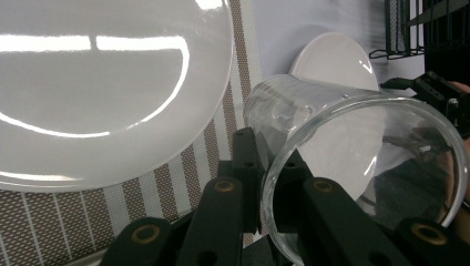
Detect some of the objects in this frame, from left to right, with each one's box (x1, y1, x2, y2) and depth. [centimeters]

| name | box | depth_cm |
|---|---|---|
| white plate | [0, 0, 233, 192] | 14.9 |
| striped placemat | [0, 0, 260, 266] | 14.2 |

